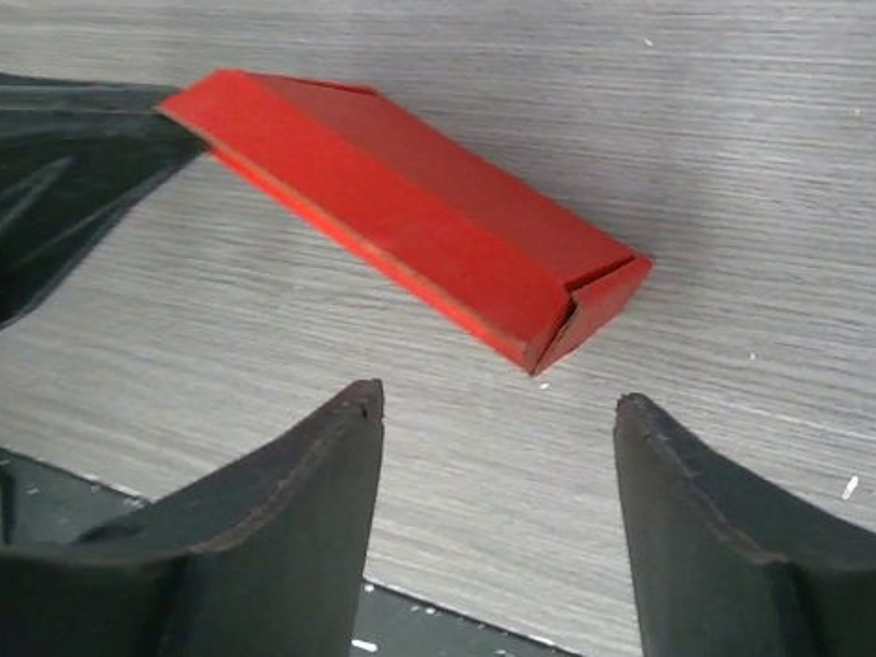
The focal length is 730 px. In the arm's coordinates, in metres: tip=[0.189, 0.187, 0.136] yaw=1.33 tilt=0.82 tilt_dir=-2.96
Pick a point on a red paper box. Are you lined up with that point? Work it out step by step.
Red paper box: at (480, 244)
Spot straight below the gripper: (640, 323)
Offset right in the image ≈ -0.022 m
Offset up in the image ≈ 0.031 m
Image right, in the arm's axes = (cos(yaw), sin(yaw)) = (cos(1.33), sin(1.33)) = (0.238, 0.971)
Image up, in the arm's axes = (-sin(yaw), cos(yaw)) = (-0.971, 0.238)
Move = offset right × image right + offset up × image up = -0.022 × (0.238, 0.971) + 0.031 × (-0.971, 0.238) = (-0.035, -0.014) m
New position = tip + move = (0.189, 0.187) + (-0.035, -0.014) = (0.154, 0.173) m
Distance to move = √((-0.035)² + (-0.014)²) = 0.038 m
Lined up (within 0.02 m)? 0.038 ≥ 0.02, so no
